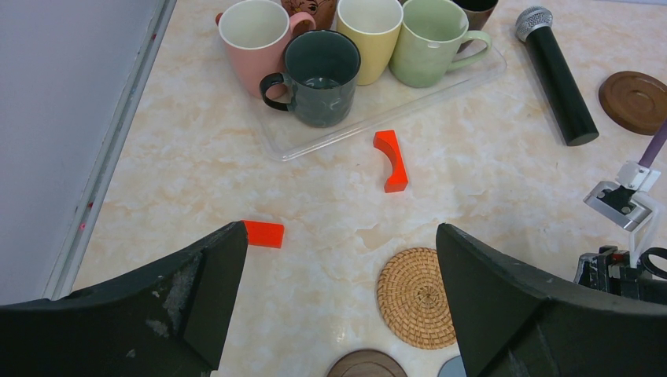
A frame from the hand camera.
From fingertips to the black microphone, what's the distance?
The gap is 0.438 m.
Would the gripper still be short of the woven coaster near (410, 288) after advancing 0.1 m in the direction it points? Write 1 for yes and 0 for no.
0
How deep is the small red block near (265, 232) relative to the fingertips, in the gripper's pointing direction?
The small red block near (265, 232) is 0.128 m ahead.
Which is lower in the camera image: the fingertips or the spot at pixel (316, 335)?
In the camera image, the spot at pixel (316, 335) appears lower than the fingertips.
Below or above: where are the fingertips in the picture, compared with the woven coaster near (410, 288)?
In the picture, the fingertips are above the woven coaster near (410, 288).
